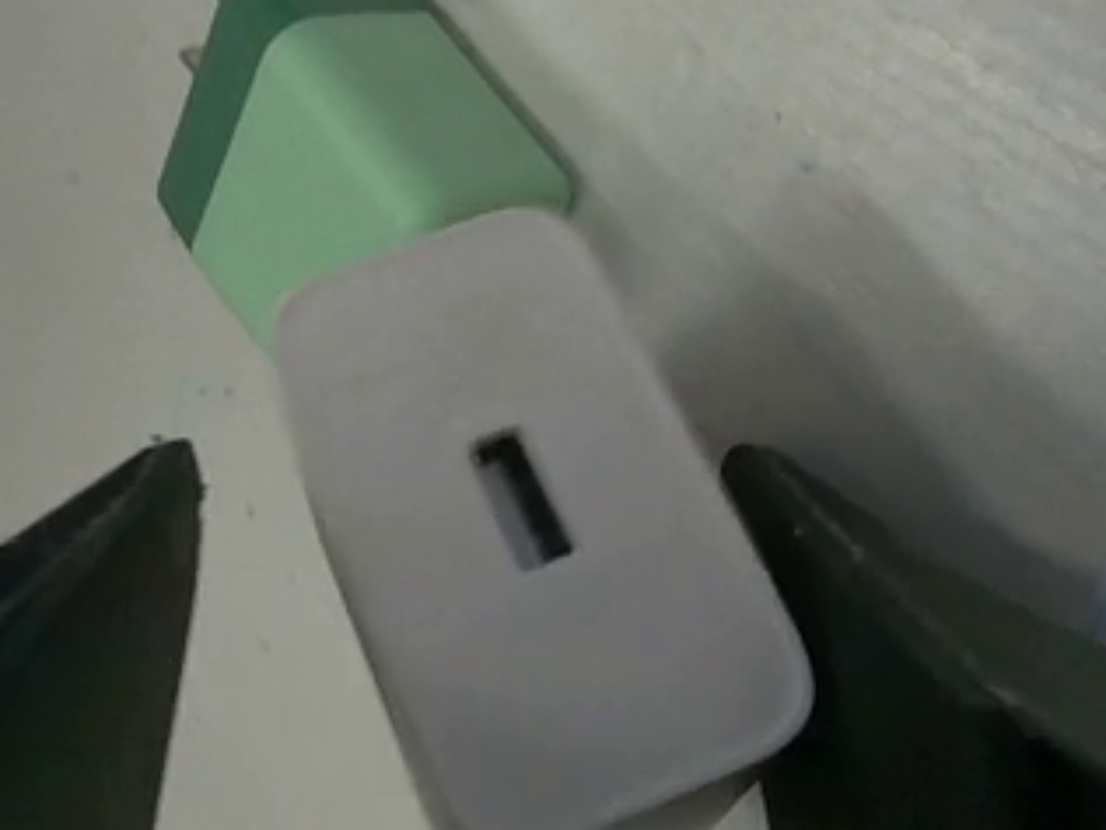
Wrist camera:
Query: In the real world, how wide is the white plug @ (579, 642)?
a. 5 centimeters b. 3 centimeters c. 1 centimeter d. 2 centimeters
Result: b
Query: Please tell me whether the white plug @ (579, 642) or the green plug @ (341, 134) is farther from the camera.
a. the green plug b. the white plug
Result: a
